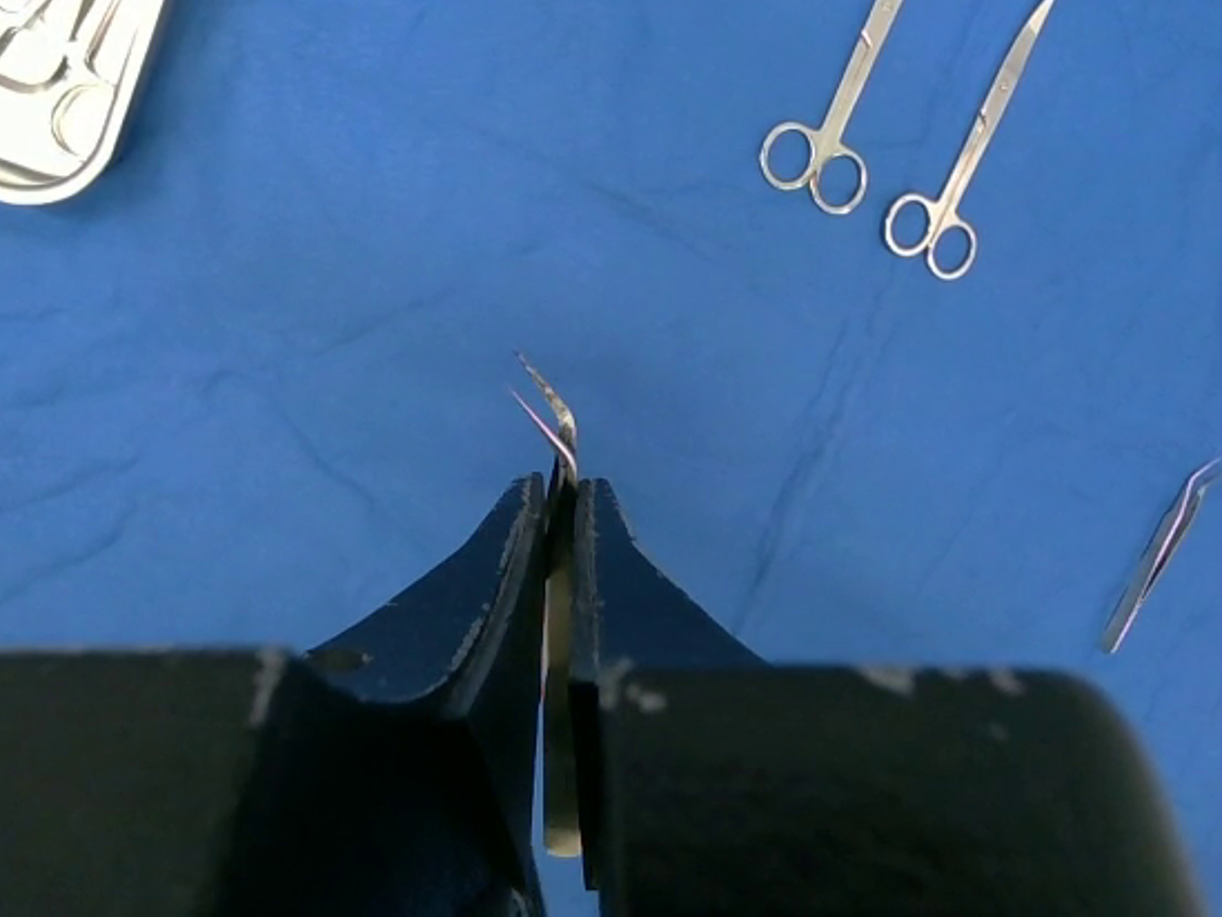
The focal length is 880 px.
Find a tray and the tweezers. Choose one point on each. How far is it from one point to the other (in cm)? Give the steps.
Tray: at (21, 127), depth ≈ 31.3 cm
Tweezers: at (1178, 517), depth ≈ 46.4 cm
Offset in the image plane ≈ 54.4 cm
Depth offset = 46.4 - 31.3 = 15.1 cm
Total distance = √(offset in the image plane² + depth offset²) = √(54.4² + 15.1²) = 56.5 cm
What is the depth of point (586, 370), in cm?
37.9
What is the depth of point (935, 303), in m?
0.408
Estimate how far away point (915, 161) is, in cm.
39.2
